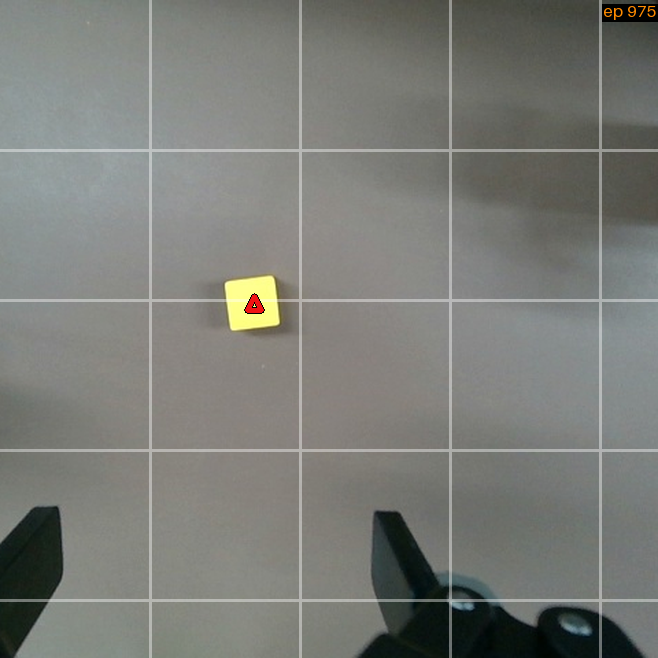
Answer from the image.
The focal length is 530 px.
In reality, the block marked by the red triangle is five centimetres wide.
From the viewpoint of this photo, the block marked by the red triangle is fifty-three centimetres away.
